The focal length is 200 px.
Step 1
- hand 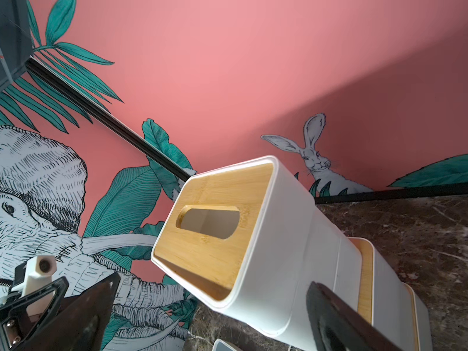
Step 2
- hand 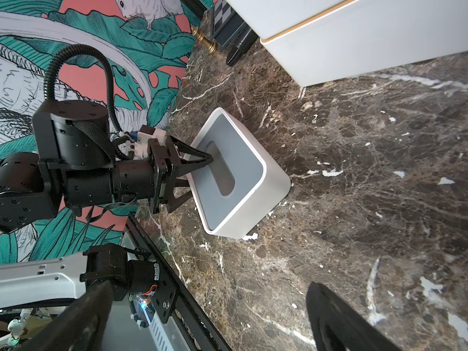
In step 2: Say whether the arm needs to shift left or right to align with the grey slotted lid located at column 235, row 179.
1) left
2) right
2
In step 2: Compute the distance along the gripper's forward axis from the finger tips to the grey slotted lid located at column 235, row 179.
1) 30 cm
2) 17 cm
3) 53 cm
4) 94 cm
2
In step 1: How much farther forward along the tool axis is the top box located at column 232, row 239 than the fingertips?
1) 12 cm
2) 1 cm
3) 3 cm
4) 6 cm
4
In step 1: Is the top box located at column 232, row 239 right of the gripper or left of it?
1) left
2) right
2
